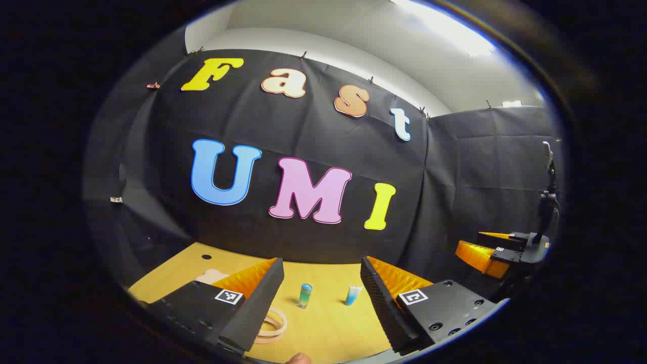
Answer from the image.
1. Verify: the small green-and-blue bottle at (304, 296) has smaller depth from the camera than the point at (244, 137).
yes
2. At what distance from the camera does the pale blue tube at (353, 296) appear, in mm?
about 462 millimetres
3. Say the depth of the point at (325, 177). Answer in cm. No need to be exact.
about 78 centimetres
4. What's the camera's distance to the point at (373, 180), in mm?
about 867 millimetres
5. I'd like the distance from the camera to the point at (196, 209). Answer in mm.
about 623 millimetres
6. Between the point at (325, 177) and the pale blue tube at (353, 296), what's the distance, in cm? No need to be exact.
about 60 centimetres
